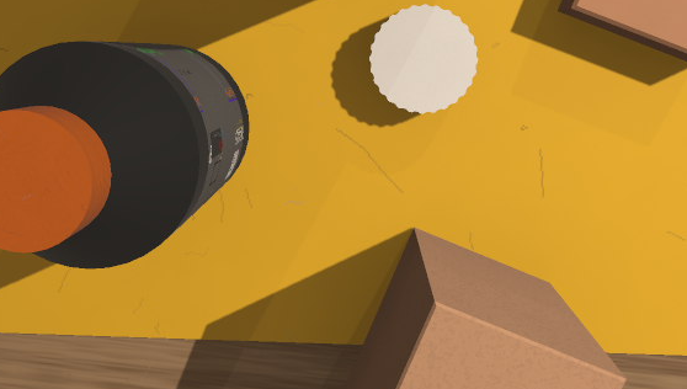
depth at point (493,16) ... 0.282 m
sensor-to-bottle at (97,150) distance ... 0.173 m
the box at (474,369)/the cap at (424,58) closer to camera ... the box
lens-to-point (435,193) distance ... 0.294 m
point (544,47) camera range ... 0.284 m
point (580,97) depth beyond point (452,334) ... 0.077 m
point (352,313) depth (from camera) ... 0.303 m
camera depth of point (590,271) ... 0.298 m
